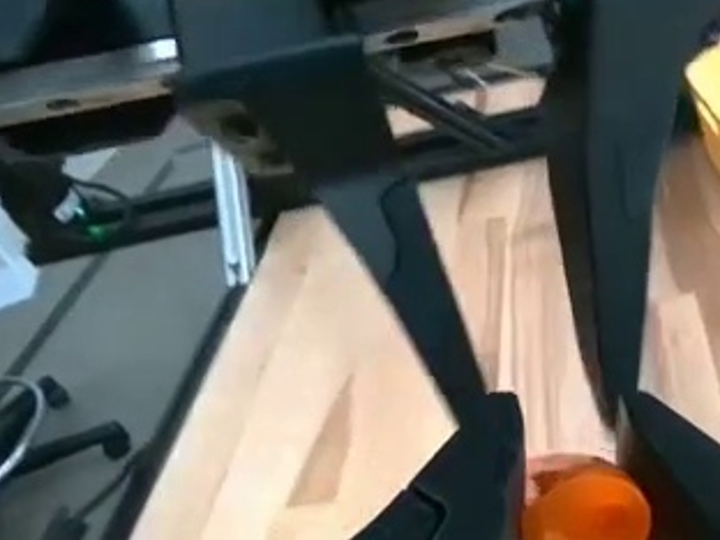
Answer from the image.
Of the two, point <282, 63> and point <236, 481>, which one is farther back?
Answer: Point <236, 481>.
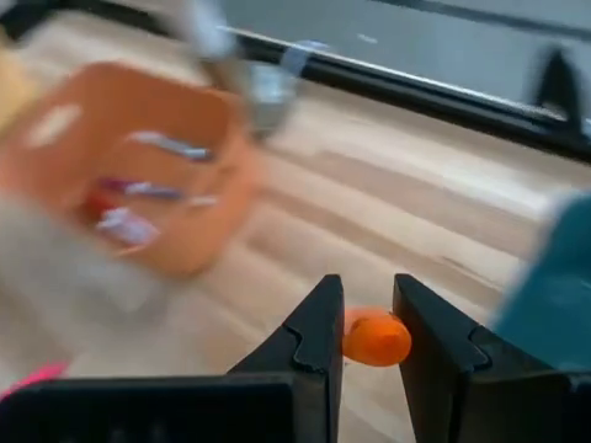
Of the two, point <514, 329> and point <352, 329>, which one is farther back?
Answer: Point <514, 329>.
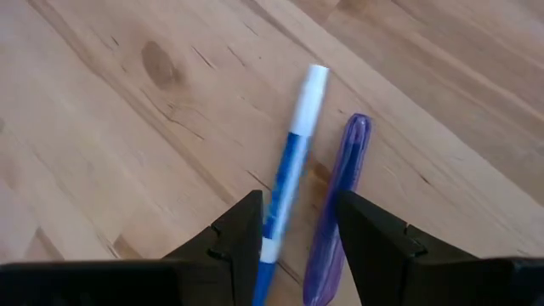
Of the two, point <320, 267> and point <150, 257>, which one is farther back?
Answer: Point <150, 257>.
